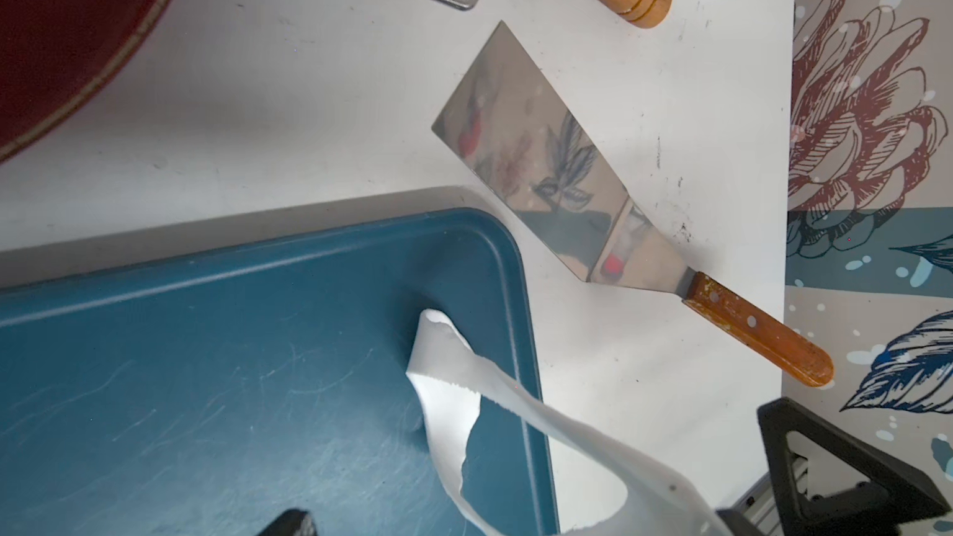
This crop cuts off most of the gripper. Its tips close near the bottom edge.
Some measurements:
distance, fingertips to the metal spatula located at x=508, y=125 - 19.1 centimetres
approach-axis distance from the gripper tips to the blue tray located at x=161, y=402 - 5.5 centimetres
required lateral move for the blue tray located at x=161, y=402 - left
